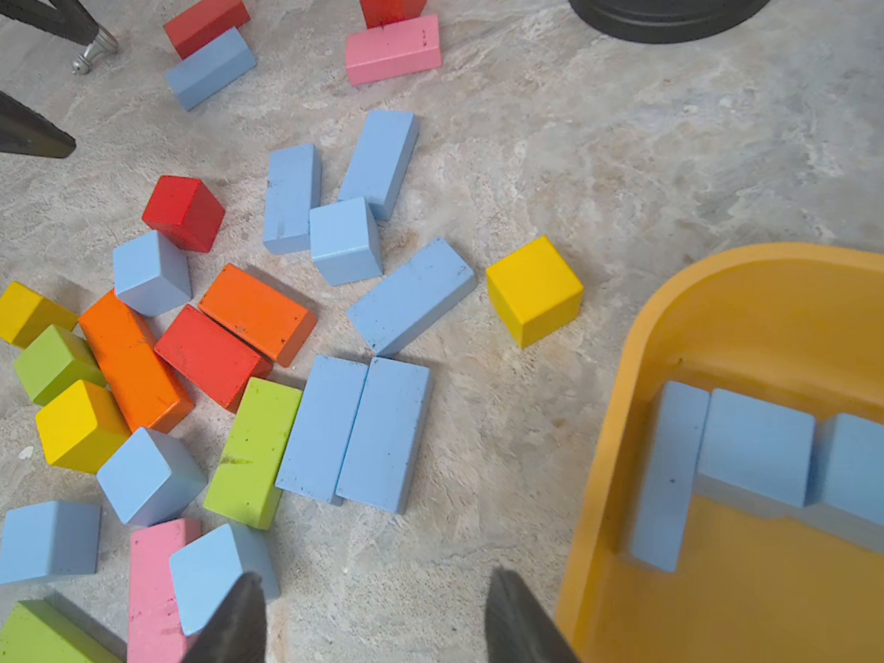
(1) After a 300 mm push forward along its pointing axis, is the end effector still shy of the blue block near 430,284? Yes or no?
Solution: no
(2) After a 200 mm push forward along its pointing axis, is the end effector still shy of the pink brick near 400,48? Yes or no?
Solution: yes
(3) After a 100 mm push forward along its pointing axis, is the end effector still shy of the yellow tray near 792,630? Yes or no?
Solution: no
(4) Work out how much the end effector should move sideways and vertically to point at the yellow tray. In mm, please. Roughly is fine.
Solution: right by 141, down by 82
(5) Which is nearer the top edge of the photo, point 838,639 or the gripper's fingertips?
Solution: the gripper's fingertips
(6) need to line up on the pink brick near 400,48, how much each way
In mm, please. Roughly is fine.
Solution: right by 12, up by 78
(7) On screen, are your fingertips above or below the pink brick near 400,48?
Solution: below
